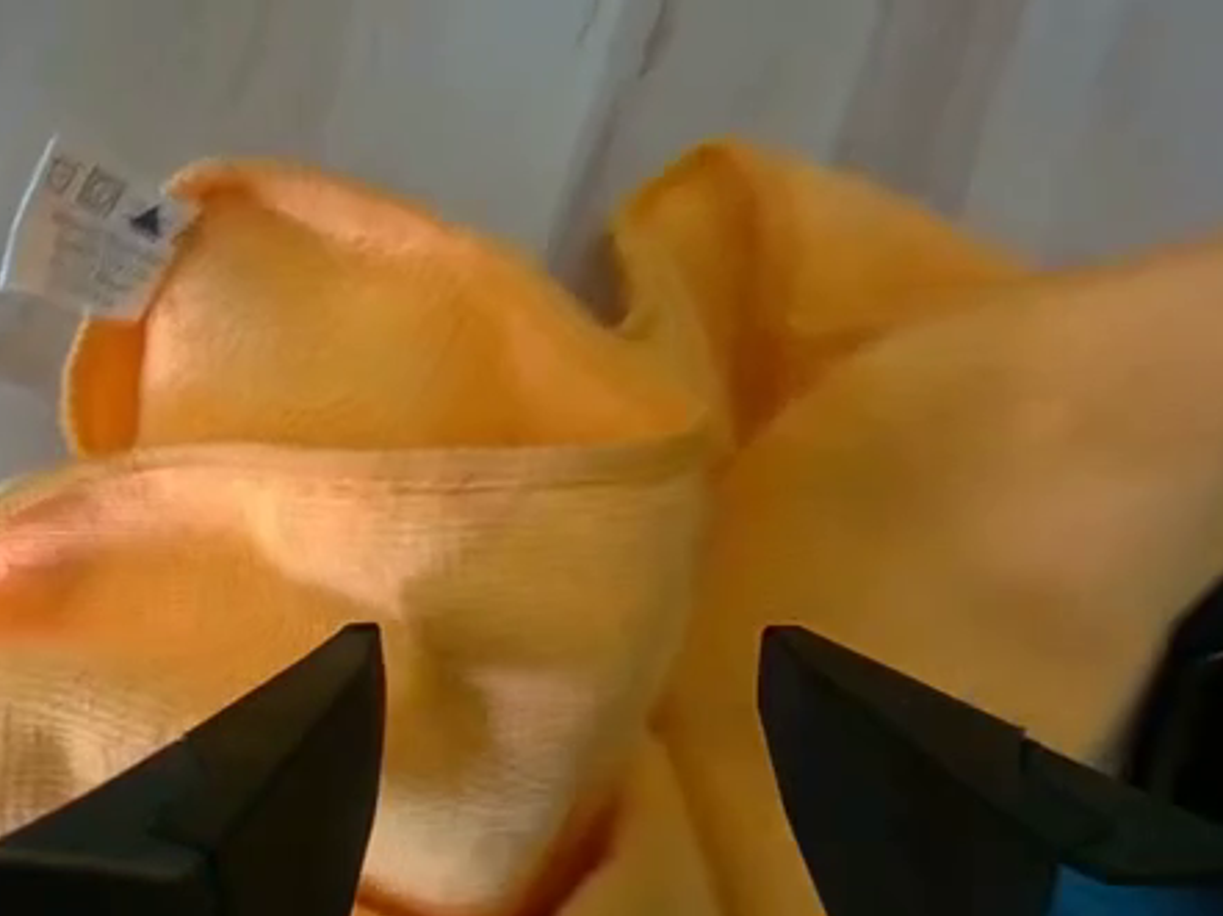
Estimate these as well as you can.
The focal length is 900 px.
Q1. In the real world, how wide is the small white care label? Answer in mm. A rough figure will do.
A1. 20 mm.

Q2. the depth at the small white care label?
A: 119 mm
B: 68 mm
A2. A

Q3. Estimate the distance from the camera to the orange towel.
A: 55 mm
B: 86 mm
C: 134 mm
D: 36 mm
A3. C

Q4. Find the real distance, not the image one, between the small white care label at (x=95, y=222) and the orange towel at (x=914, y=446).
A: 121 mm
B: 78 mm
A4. A

